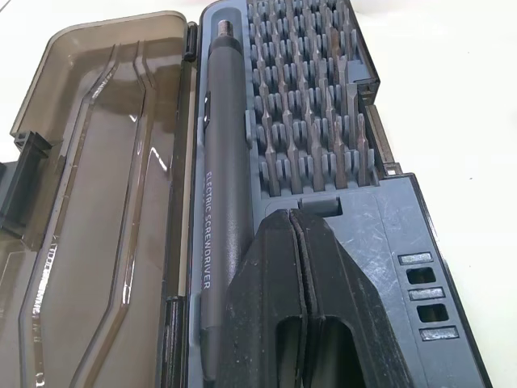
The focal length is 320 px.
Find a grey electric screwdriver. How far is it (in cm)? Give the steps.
Position in the image: (220, 170)
Opposite edges: (205, 202), (250, 204)
Size in the image = sqrt((250 - 205)^2 + (204 - 202)^2) = 45 px
Actual size ≈ 1.5 cm
Distance = focal length * actual size / size in the image = 320 * 1.5 / 45 = 10.7 cm
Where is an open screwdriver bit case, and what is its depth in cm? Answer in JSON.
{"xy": [387, 243], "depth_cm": 9.7}
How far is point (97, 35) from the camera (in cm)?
18.8
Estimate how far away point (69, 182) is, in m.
0.148
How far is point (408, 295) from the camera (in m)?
0.089
